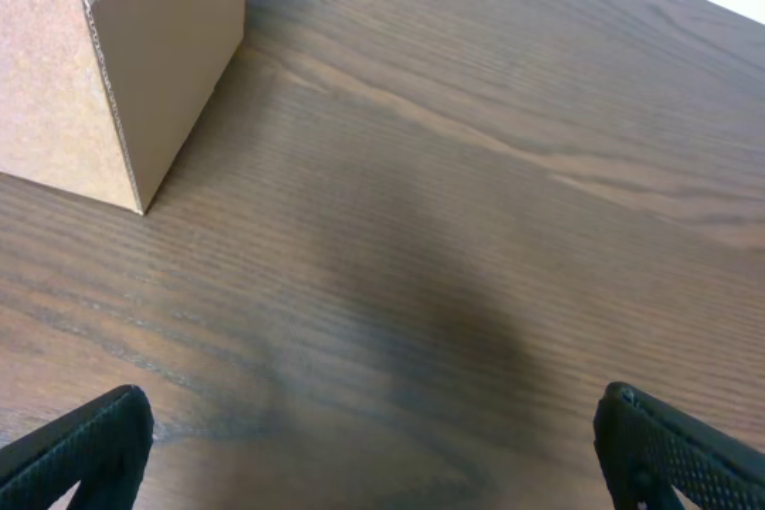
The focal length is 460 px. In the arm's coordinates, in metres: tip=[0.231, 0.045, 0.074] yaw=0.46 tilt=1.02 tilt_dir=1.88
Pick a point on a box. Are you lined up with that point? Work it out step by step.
Box: at (68, 82)
Where the gripper would land if lowered straight down: (310, 474)
Gap right in the image ~ -0.093 m
Gap up in the image ~ 0.098 m
Image right, in the arm's axes = (cos(yaw), sin(yaw)) = (cos(0.46), sin(0.46)) = (0.896, 0.444)
Image up, in the arm's axes = (-sin(yaw), cos(yaw)) = (-0.444, 0.896)
Move = gap right * image right + gap up * image up = -0.093 * (0.896, 0.444) + 0.098 * (-0.444, 0.896) = (-0.127, 0.047) m
New position = tip + move = (0.231, 0.045) + (-0.127, 0.047) = (0.104, 0.092) m
Length of the move = sqrt((-0.127)**2 + 0.047**2) = 0.135 m
Lined up (within 0.02 m)? 0.135 >= 0.02, so no
